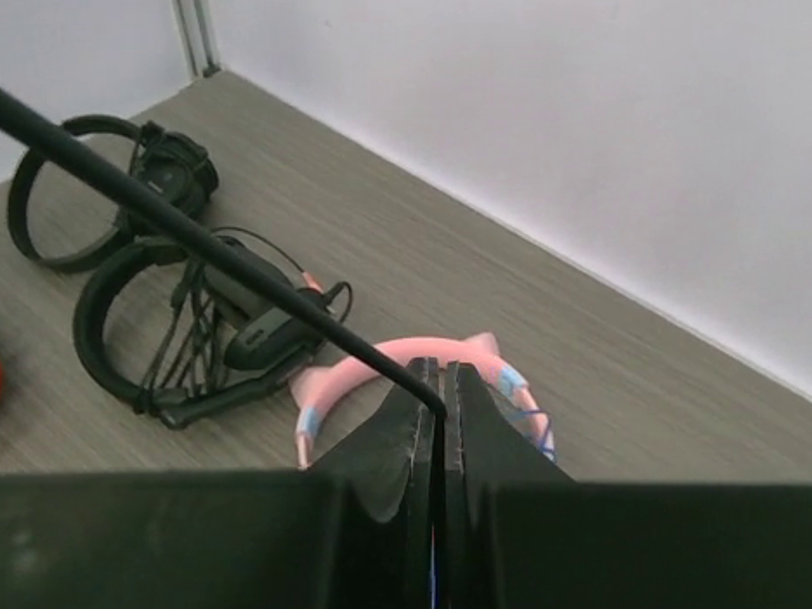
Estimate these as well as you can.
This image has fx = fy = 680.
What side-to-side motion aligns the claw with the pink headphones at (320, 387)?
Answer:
Just about 3.8 in to the left.
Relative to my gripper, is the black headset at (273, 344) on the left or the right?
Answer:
I'm going with left.
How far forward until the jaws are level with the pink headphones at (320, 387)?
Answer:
Looks like 7.4 in.
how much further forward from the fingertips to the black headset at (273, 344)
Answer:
About 8.2 in along the axis.
